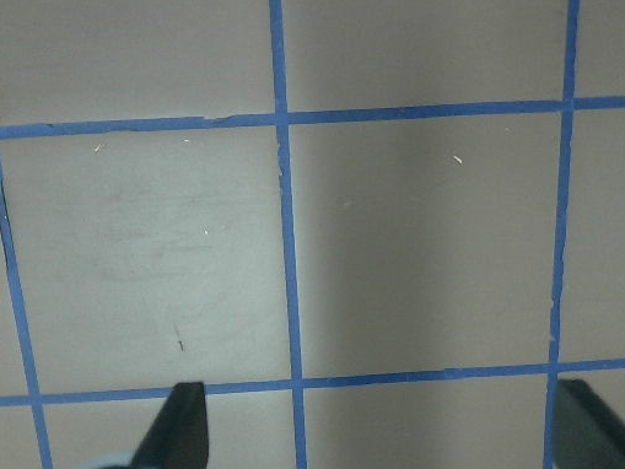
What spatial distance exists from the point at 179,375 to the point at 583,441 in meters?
0.453

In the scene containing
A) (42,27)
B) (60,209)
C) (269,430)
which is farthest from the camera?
(269,430)

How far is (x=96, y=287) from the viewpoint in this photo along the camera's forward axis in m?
0.510

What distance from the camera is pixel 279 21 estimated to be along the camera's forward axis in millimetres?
463

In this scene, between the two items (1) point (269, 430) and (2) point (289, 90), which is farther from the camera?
(1) point (269, 430)

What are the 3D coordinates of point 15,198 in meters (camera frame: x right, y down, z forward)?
(-0.250, -0.030, 0.494)

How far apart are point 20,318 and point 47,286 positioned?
0.131 feet

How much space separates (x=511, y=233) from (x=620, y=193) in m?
0.100

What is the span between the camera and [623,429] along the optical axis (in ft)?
0.371

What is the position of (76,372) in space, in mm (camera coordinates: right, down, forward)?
(-214, 126, 527)

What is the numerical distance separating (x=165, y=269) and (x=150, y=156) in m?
0.098

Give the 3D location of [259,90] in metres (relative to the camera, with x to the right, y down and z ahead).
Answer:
(-0.043, -0.118, 0.474)

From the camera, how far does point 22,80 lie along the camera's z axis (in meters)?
0.474

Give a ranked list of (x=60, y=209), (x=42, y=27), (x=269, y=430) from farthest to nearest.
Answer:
(x=269, y=430) > (x=60, y=209) > (x=42, y=27)

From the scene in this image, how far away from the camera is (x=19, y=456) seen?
54.5 centimetres

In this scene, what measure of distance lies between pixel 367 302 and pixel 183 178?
192mm

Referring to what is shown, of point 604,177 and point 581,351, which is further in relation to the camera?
point 581,351

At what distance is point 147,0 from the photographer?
1.511 ft

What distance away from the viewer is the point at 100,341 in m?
0.521

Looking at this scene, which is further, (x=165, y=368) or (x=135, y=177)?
(x=165, y=368)

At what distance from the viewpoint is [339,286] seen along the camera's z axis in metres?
0.509

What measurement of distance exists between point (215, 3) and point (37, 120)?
0.174m

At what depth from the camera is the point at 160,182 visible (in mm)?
491
